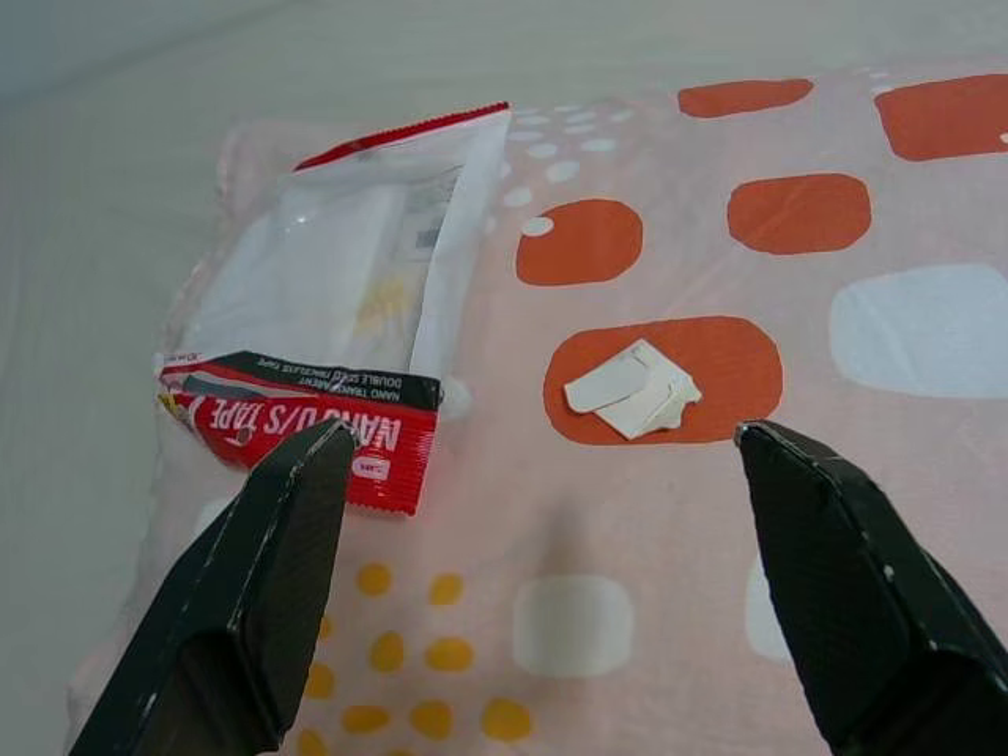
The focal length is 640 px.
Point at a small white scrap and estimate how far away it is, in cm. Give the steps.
Position in the image: (638, 389)
Edge pixels: (610, 359), (654, 430)
Apparent size = √((654 - 610)² + (430 - 359)²) = 84 px
True size ≈ 2.9 cm
Depth = focal length × true size / apparent size = 640 × 2.9 / 84 = 22.1 cm
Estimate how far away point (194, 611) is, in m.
0.065
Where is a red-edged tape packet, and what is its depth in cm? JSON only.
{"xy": [243, 400], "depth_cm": 23.0}
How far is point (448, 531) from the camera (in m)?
0.218
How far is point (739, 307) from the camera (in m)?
0.221
